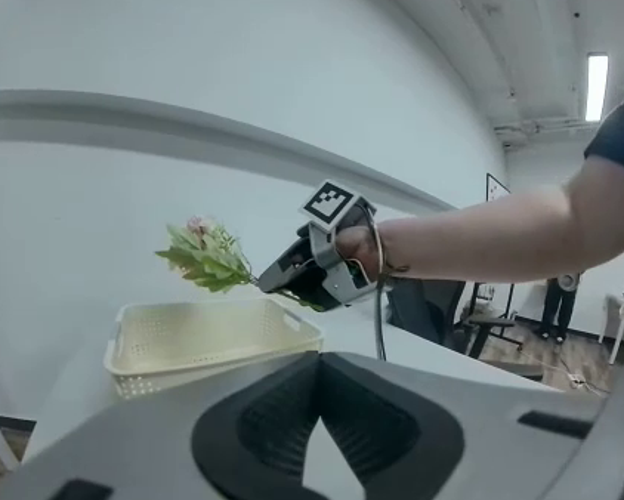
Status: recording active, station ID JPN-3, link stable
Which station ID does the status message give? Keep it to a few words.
JPN-3
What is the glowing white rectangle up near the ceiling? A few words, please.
A ceiling light
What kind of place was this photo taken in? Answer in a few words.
An indoor room with white walls
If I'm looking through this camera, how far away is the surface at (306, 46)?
Its depth is about 0.882m.
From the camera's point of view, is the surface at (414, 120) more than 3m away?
Nope.
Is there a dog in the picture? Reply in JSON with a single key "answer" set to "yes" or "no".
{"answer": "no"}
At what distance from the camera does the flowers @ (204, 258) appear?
I'd say 0.333m.
